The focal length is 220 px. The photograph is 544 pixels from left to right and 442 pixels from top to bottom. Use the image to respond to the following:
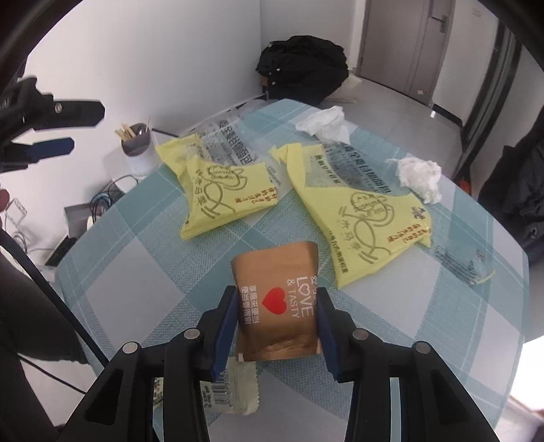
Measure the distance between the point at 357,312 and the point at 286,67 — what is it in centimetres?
96.8

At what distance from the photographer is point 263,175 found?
17.8cm

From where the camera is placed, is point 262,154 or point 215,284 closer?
point 215,284

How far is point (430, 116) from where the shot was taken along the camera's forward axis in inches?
53.13

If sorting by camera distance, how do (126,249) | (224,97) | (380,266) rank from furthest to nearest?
(224,97)
(126,249)
(380,266)

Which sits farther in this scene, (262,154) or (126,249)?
(262,154)

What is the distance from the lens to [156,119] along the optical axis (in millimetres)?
732

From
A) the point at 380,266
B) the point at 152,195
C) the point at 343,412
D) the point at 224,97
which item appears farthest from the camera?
the point at 224,97

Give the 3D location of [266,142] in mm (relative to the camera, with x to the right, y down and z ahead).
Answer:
(-6, -86, 224)

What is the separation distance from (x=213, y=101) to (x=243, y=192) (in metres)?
0.96

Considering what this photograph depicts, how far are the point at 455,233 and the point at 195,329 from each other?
0.23 m

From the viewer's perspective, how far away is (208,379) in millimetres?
57

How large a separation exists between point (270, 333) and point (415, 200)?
6.19 inches

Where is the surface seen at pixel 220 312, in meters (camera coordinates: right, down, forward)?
(-0.023, 0.040, 0.088)

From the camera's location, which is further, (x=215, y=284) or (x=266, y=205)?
(x=266, y=205)

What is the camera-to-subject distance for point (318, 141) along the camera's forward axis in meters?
0.22

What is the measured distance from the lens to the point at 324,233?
0.476 ft

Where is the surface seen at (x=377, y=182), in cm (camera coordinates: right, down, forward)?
(8.9, -3.4, 16.7)

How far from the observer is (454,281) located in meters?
0.13

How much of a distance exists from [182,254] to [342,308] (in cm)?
11.9

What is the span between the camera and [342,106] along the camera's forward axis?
1224 mm

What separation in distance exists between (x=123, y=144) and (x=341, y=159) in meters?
0.70

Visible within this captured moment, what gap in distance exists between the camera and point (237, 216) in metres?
0.16
